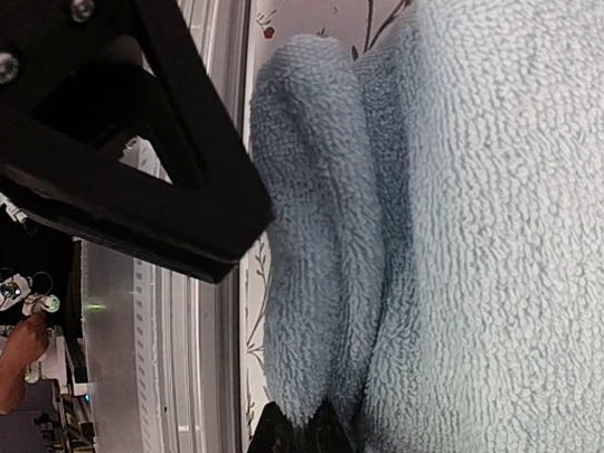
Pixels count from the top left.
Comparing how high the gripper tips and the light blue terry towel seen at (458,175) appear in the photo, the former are lower.
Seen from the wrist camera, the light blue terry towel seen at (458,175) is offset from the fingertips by 1.2 inches to the right.
